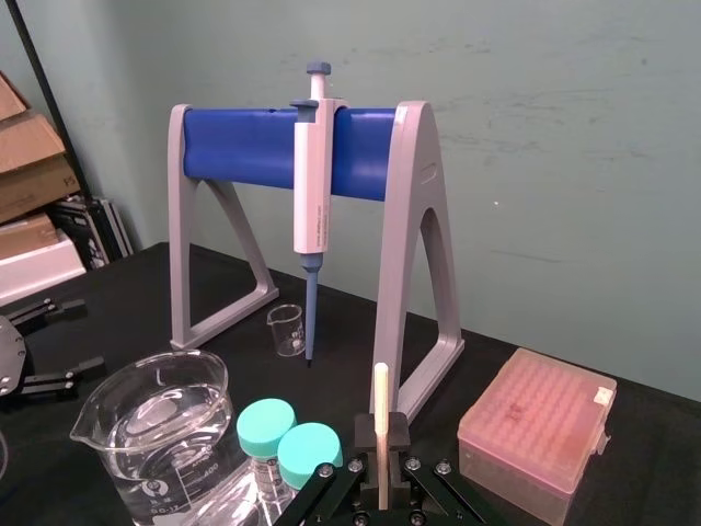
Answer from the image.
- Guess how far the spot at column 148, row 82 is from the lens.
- 118.5 cm
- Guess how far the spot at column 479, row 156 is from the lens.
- 70.4 cm
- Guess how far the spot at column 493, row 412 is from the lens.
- 33.3 cm
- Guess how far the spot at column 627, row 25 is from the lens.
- 52.3 cm
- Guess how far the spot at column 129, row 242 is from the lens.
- 171.5 cm
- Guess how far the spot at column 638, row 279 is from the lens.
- 63.8 cm
